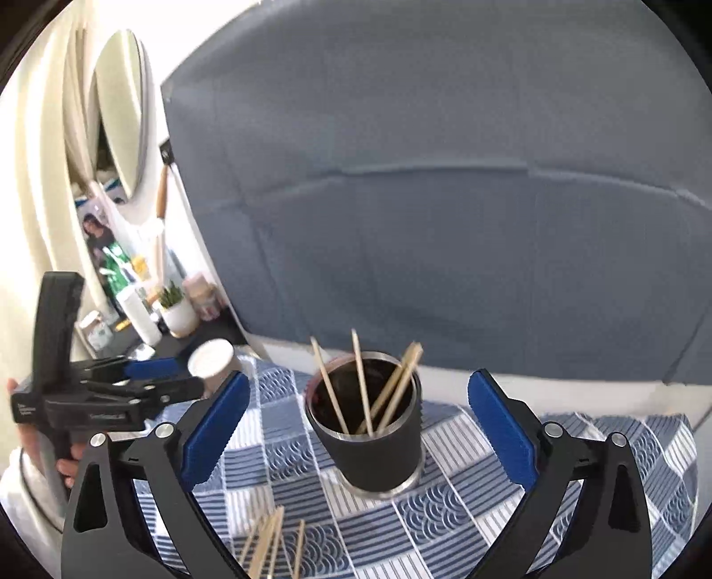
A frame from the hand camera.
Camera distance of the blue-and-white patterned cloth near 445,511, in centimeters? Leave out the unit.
23.5
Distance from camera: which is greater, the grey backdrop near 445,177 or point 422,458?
point 422,458
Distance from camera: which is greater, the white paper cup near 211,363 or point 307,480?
white paper cup near 211,363
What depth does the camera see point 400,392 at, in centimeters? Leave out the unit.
24.3
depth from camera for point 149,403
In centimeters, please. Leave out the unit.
13.5
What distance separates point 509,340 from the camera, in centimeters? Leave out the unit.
33.0
